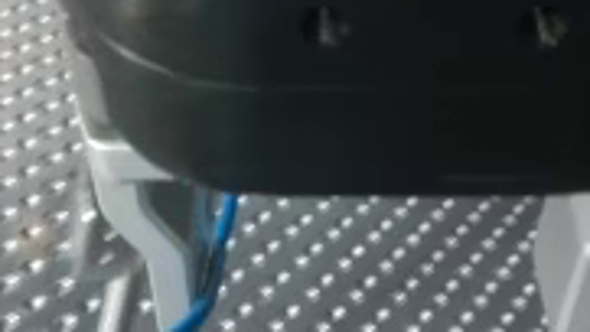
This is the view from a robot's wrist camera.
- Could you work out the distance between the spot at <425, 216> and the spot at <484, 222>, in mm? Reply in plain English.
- Going straight from the spot at <425, 216> to the spot at <484, 222> covers 31 mm.
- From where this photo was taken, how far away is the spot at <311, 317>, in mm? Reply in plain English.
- Seen from the camera, the spot at <311, 317> lies at a depth of 393 mm.
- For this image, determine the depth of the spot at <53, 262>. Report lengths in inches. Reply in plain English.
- In camera coordinates, the spot at <53, 262> has a depth of 15.0 in.
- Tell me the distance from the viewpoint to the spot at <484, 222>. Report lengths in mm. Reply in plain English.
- The camera sees the spot at <484, 222> at a depth of 483 mm.
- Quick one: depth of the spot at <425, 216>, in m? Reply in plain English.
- Relative to the camera, the spot at <425, 216> sits at a depth of 0.474 m.
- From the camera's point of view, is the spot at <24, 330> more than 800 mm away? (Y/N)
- N
